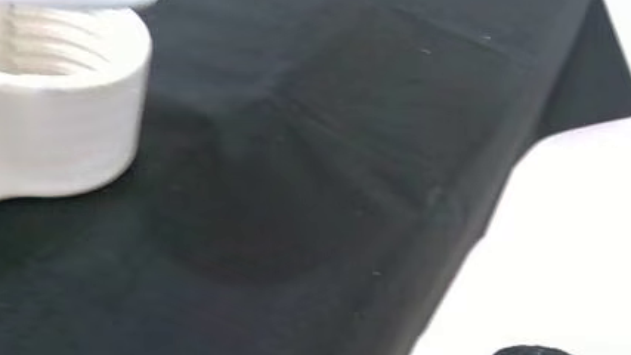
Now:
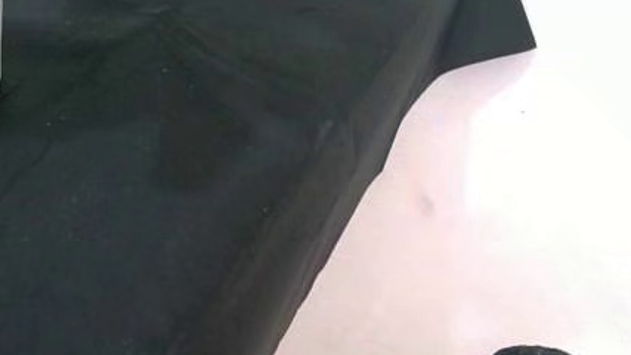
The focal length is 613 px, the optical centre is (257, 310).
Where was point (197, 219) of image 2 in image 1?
[309, 280]
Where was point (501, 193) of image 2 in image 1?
[603, 260]
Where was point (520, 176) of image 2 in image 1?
[625, 244]
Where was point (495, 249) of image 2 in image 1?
[596, 318]
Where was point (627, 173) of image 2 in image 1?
out of view
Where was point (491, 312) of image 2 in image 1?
out of view
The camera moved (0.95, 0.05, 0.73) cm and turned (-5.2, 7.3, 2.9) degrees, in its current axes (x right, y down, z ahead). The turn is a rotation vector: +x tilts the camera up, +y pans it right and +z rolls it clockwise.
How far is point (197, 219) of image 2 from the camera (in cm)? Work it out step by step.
In image 1: (309, 280)
Lens distortion: small
With the camera's turn undone = (309, 280) rotated by (5.2, -7.3, -2.9) degrees = (228, 223)
Shift in x = 228 - 197 = 31 px
Pixels from centre = 228 - 257 = -29 px
Depth = (focal length · move right - pixels from centre · move ahead) / shift = (613 · 0.95 - (-29) · 0.73) / 31 = (582.35 - (-21.17)) / 31 = 603.52 / 31 = 19.5 cm
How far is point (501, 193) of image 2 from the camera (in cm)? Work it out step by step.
In image 1: (603, 260)
Lens distortion: small
With the camera's turn undone = (603, 260) rotated by (5.2, -7.3, -2.9) degrees = (506, 193)
Shift in x = 506 - 501 = 5 px, too small to triangulate
Depth by eye ≈ 63.1 cm
